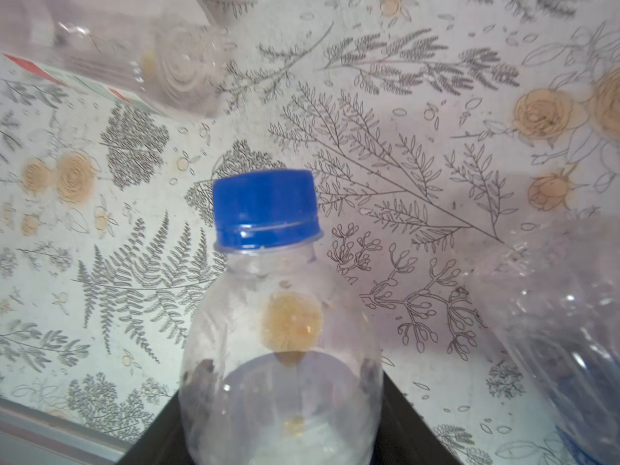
What's the difference between how far the spot at (x=110, y=320) is and how far the spot at (x=446, y=313) is from the camera?

Roughly 30 mm.

What's the difference between how far the spot at (x=118, y=172) is and how far the spot at (x=478, y=413) is from the camera?

Roughly 32 mm.

What's the 3D distance the spot at (x=478, y=413) to the spot at (x=118, y=172)?

They're about 282 mm apart.

Quick one: how much further out is the spot at (x=85, y=279) than the spot at (x=539, y=422)?

Around 39 mm, I think.

In this picture, how far from the camera is the spot at (x=457, y=369)?

Approximately 159 mm.

